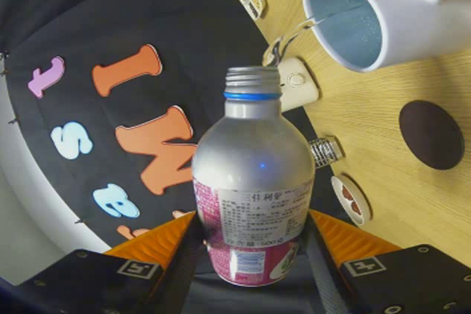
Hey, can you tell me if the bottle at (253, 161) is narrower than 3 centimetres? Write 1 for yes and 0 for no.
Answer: 0
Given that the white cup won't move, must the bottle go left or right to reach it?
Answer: Right.
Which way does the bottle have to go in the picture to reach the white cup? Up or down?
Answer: Up.
